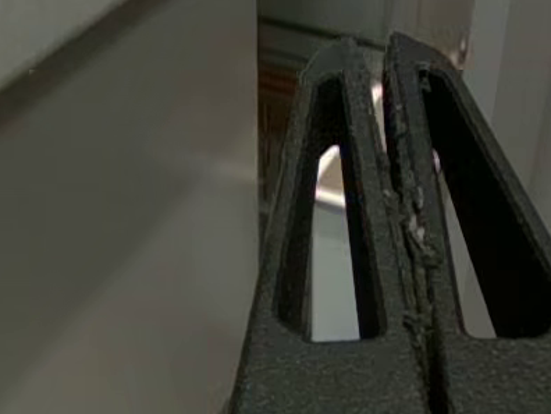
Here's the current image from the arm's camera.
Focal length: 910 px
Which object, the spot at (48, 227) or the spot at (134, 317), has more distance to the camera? spot at (134, 317)
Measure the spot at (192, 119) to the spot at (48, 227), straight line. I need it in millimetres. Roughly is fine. 119
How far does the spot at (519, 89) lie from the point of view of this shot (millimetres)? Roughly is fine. 554
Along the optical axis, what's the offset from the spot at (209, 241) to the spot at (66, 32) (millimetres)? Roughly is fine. -222
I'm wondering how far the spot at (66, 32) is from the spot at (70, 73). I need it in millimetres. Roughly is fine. 52
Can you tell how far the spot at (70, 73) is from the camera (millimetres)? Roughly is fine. 353
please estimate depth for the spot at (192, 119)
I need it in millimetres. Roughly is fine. 463
